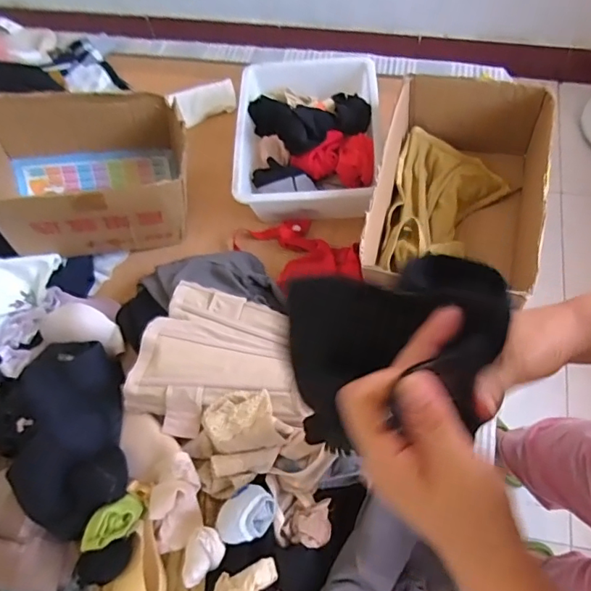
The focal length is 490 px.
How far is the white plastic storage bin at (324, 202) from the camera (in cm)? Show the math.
Edges: (310, 59), (310, 218)
Physical span ≈ 32.1 cm
Span in the image = 218 - 59 = 159 px
Distance = focal length × physical span / span in the image = 490 × 32.1 / 159 = 98.9 cm
